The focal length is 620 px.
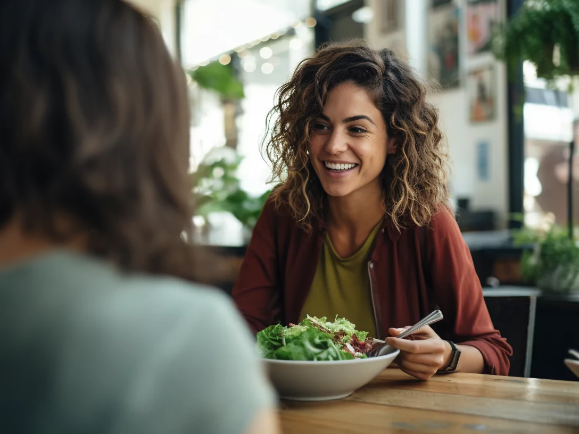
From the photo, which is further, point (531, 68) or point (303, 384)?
point (531, 68)

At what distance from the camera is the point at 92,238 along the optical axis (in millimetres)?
561

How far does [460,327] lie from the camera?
1515 millimetres

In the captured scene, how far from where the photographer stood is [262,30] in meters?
6.83

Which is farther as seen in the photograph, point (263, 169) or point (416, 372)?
point (263, 169)

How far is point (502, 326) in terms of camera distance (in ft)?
5.24

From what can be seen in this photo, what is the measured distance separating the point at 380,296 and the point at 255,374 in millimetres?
1202

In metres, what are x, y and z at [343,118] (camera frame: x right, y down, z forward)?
(0.15, -0.27, 1.68)

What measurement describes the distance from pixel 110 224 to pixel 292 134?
1.30 meters

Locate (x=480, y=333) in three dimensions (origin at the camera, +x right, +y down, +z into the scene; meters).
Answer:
(0.46, 0.28, 1.49)

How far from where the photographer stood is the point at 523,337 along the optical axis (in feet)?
5.14

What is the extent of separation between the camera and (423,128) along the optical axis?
5.77ft

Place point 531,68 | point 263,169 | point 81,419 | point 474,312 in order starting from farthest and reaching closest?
1. point 263,169
2. point 531,68
3. point 474,312
4. point 81,419

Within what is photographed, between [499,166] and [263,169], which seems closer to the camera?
[499,166]

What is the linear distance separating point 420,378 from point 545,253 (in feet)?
5.43

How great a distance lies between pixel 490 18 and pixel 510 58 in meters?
1.88

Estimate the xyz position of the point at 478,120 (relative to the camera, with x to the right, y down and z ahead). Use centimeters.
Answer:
(141, -72, 460)

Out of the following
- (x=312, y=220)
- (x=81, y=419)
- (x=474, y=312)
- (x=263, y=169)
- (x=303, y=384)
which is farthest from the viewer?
(x=263, y=169)

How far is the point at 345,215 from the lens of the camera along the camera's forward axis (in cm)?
181

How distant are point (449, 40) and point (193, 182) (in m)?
4.62

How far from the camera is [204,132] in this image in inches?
305

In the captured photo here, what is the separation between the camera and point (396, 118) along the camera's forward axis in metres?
1.73
